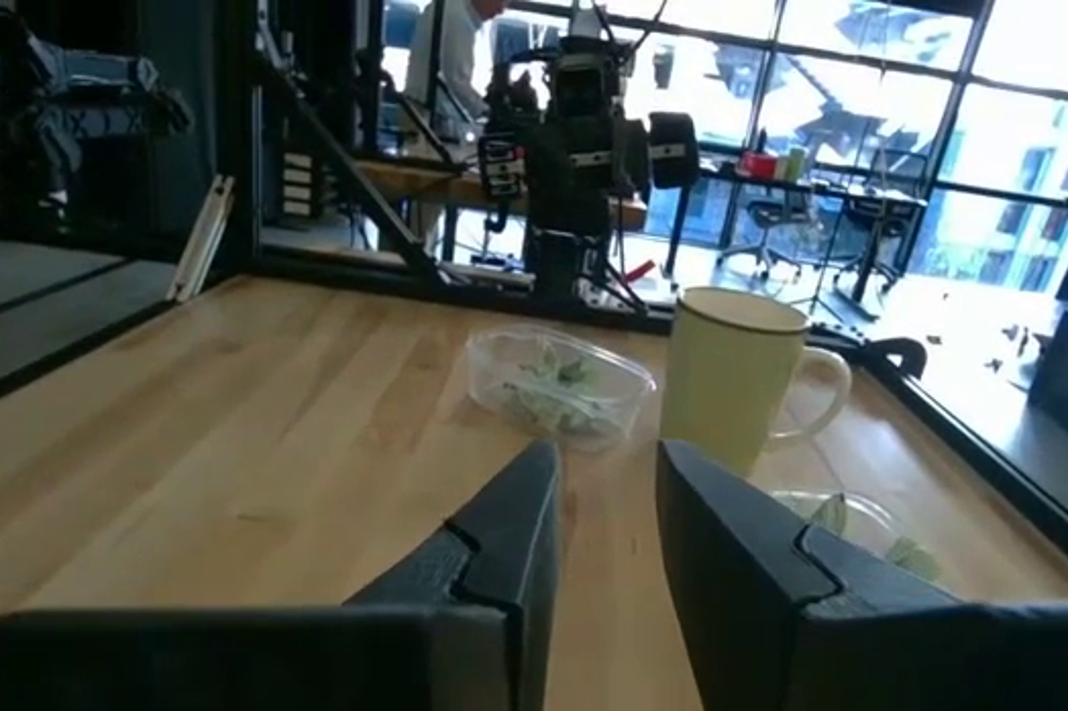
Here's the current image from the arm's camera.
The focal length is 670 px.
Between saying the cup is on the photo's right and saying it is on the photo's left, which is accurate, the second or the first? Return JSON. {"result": "the first"}
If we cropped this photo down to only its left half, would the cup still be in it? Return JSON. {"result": "no"}
